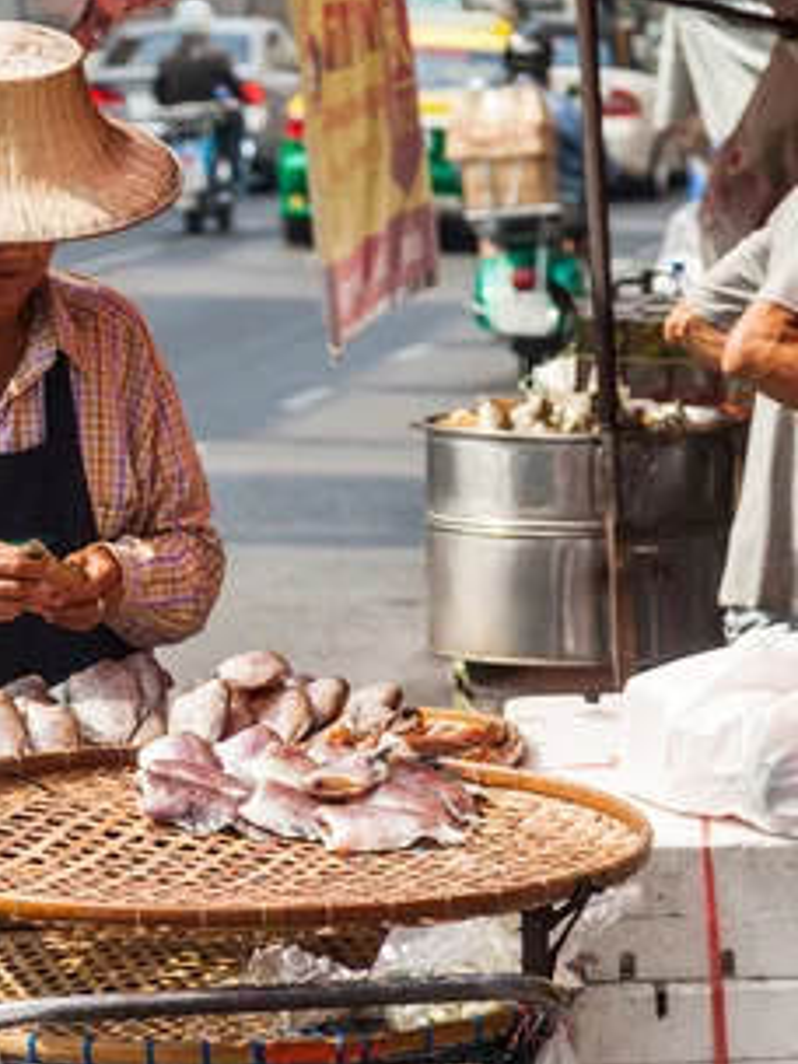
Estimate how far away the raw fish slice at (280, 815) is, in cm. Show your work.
Opposite edges: (240, 807), (320, 835)
True span: about 9.9 cm
Span in the image = sqrt((320 - 240)^2 + (835 - 807)^2) = 85 px
Focal length: about 3570 px
Depth = focal length * true span / span in the image = 3570 * 9.9 / 85 = 415.8 cm
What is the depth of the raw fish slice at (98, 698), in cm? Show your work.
Opposite edges: (106, 660), (106, 745)
True span: about 11.3 cm
Span in the image = 745 - 660 = 85 px
Depth = focal length * true span / span in the image = 3570 * 11.3 / 85 = 474.6 cm
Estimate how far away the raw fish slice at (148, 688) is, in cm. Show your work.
Opposite edges: (138, 651), (166, 719)
True span: about 10.2 cm
Span in the image = sqrt((166 - 138)^2 + (719 - 651)^2) = 74 px
Depth = focal length * true span / span in the image = 3570 * 10.2 / 74 = 492.1 cm
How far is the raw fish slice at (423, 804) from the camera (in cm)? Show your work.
Opposite edges: (384, 777), (470, 831)
True span: about 11.7 cm
Span in the image = sqrt((470 - 384)^2 + (831 - 777)^2) = 102 px
Depth = focal length * true span / span in the image = 3570 * 11.7 / 102 = 409.5 cm
